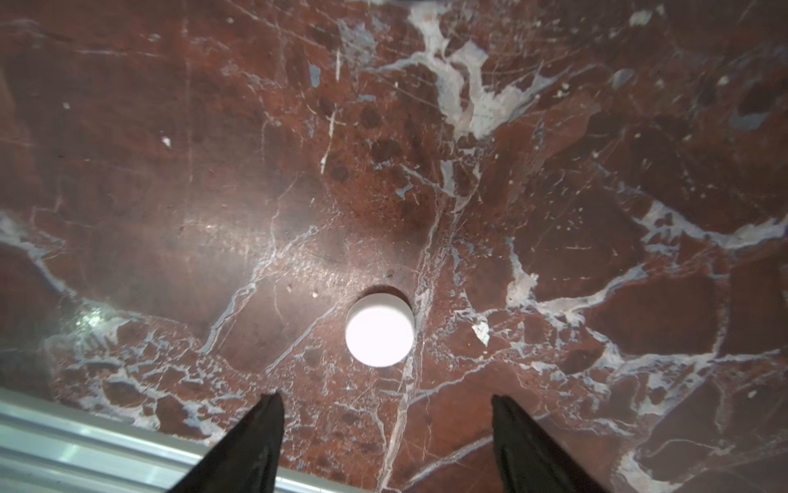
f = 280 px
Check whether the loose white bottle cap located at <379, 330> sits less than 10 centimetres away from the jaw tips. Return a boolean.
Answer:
True
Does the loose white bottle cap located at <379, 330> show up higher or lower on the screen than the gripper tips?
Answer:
Higher
